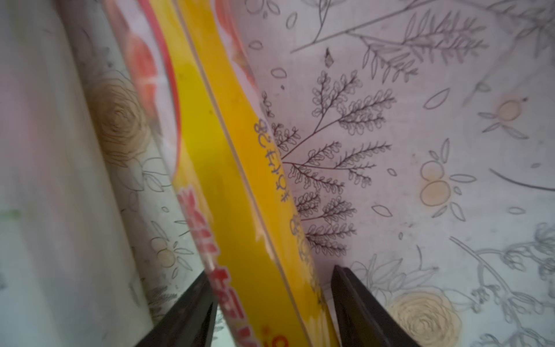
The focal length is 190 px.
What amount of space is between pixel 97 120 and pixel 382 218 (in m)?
0.148

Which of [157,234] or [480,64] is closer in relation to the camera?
[480,64]

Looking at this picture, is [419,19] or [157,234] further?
[157,234]

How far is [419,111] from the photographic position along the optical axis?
8.5 centimetres

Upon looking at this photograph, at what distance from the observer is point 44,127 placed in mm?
69

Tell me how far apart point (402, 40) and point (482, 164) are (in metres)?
0.062

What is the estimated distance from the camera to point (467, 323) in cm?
9.7

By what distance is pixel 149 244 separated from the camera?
10.6 cm

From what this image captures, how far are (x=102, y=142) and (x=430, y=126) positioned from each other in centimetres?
15.8

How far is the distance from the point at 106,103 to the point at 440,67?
0.154 m

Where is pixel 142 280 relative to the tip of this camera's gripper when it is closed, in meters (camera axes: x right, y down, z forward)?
(-0.075, 0.007, 0.014)

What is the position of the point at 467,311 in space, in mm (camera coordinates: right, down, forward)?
(96, 65, 96)

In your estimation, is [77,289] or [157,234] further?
[157,234]

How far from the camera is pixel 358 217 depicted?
0.094 meters

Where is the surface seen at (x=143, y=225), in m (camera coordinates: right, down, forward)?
(-0.070, 0.028, 0.104)

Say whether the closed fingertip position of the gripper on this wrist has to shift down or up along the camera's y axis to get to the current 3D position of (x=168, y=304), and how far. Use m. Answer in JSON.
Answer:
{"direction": "down", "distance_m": 0.020}

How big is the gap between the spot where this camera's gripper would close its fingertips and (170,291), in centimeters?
6.2

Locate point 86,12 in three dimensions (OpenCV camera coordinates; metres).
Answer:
(-0.087, -0.069, 0.091)

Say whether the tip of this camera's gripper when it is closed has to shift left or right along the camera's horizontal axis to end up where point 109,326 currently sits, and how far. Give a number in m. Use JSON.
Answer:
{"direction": "left", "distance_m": 0.067}

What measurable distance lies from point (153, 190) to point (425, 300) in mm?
147

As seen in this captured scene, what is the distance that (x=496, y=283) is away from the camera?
93mm

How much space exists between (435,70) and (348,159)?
0.161 feet

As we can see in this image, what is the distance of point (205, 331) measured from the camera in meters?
0.083

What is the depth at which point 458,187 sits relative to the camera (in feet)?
0.290

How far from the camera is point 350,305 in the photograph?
7.1cm
